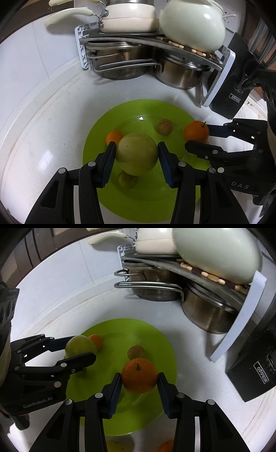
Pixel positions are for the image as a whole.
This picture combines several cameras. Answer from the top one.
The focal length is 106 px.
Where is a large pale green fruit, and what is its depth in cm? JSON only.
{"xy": [136, 153], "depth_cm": 9.2}
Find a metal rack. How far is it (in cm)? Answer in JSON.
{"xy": [138, 37], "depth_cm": 18.6}
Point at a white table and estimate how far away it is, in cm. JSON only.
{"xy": [51, 120], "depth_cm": 19.7}
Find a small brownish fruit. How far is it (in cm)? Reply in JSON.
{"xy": [164, 126], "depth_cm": 17.5}
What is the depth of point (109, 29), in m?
0.19
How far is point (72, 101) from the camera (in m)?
0.24
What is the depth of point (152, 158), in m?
0.10
